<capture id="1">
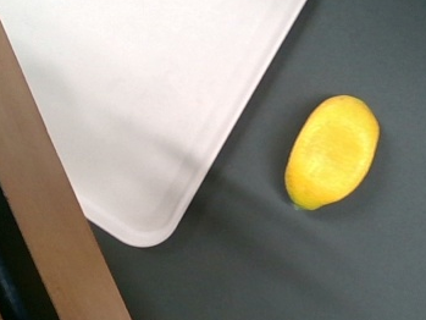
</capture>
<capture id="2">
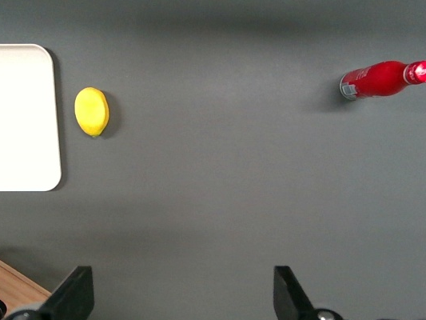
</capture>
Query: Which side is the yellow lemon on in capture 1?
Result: right
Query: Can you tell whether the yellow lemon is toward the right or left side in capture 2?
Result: left
